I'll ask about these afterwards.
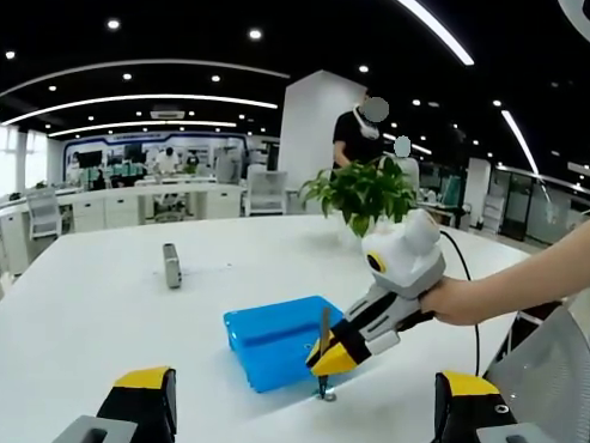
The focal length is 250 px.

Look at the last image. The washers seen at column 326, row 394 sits 0.8 ft from the camera.
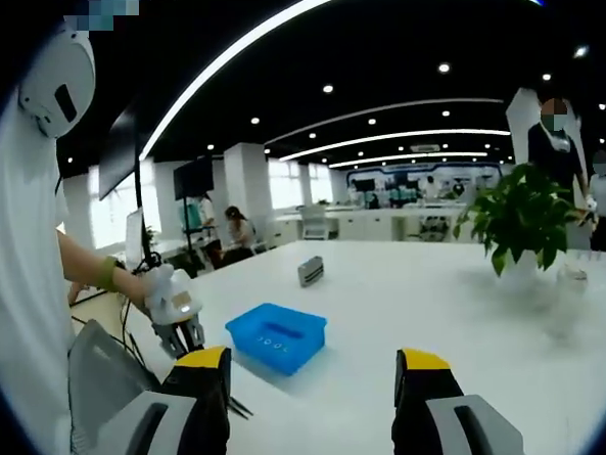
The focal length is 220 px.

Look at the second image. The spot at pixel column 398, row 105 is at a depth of 9.8 ft.
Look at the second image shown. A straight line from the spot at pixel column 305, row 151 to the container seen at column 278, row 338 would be 17.5 ft long.
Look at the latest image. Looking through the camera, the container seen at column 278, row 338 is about 1.3 ft away.
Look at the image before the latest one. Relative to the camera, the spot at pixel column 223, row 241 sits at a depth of 2.7 ft.
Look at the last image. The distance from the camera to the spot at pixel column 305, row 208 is 11.0 ft.
